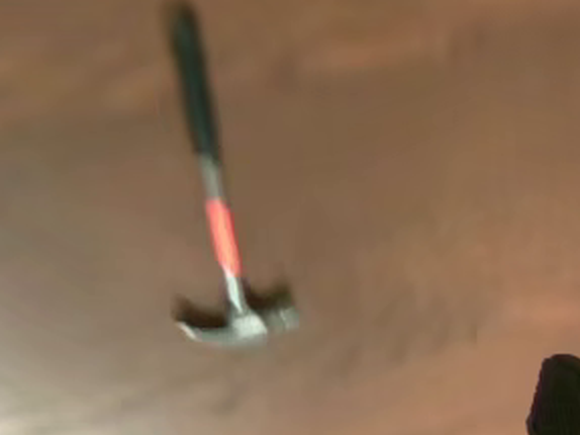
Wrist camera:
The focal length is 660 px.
Relative to the camera, point (211, 205) sits at a depth of 36.3 centimeters.
Point (120, 132) lies at roughly 34.1 centimeters from the camera.
The depth of point (263, 231) is 37.4 centimeters.
The camera depth at point (182, 219) is 35.8 centimeters.
Point (247, 37) is at a depth of 35.8 centimeters.
The vector from point (247, 37) to point (120, 132) has a length of 8.8 centimeters.
Of point (488, 284) and point (152, 17), nearest the camera position is point (152, 17).
